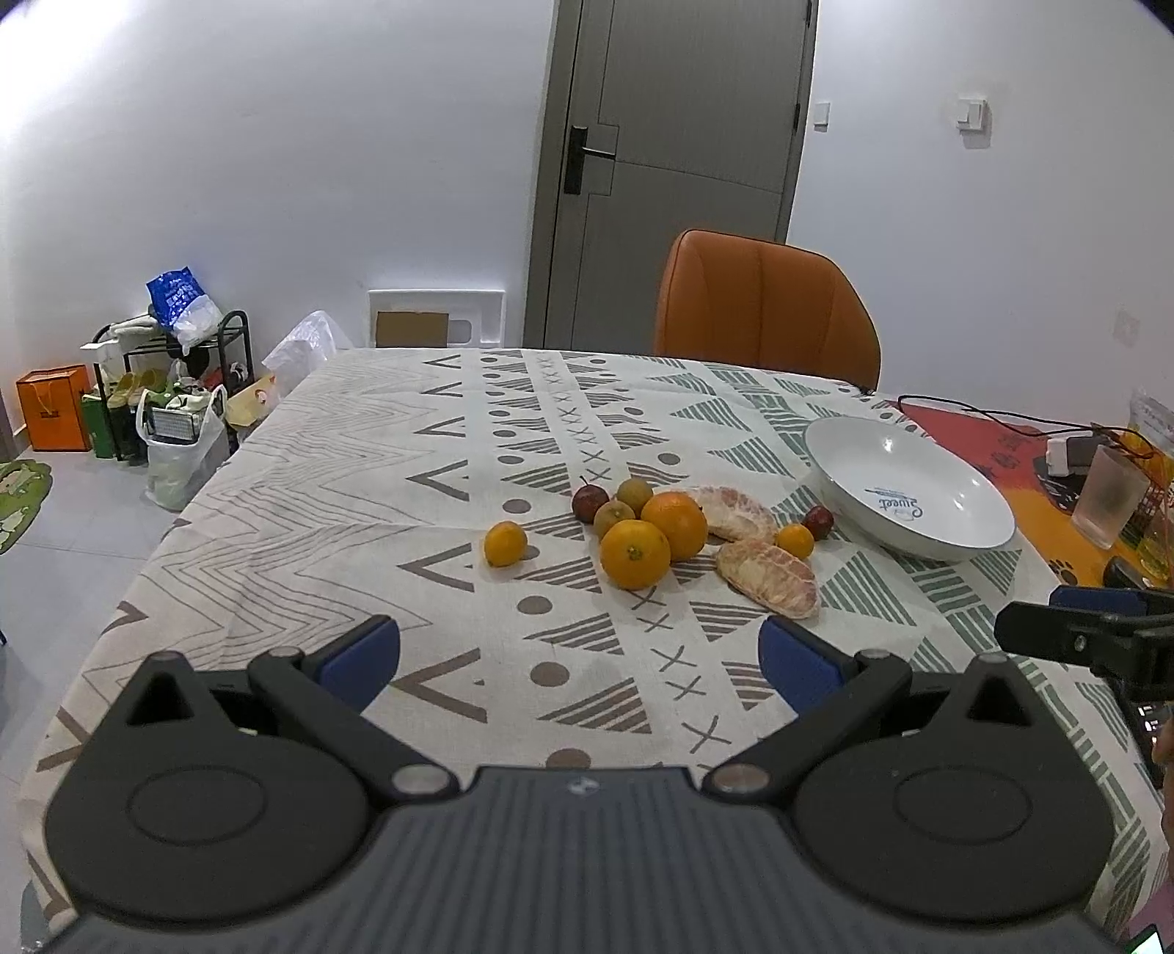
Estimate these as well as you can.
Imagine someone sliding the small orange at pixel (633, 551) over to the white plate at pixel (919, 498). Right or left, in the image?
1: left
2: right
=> 2
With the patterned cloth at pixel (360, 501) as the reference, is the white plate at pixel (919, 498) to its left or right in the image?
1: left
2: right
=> 2
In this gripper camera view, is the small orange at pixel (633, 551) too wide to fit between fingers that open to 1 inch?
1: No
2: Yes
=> 2
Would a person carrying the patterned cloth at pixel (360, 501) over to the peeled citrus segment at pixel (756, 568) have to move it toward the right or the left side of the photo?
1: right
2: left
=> 1
